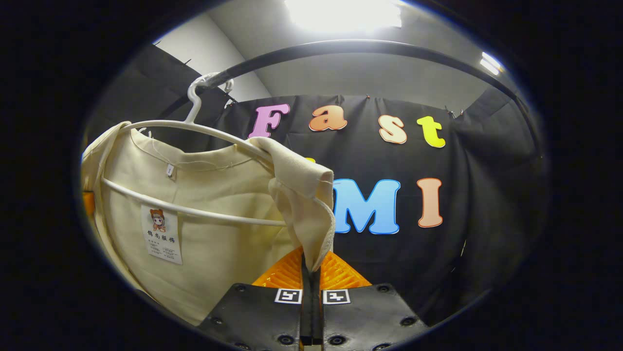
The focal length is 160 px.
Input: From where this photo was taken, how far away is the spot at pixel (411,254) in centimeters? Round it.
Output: 58 centimetres
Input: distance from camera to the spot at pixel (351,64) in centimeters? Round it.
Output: 147 centimetres
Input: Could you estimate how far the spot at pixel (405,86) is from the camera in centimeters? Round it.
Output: 158 centimetres
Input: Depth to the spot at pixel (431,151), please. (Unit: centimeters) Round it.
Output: 70 centimetres
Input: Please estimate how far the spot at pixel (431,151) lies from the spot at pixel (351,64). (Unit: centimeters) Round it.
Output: 173 centimetres
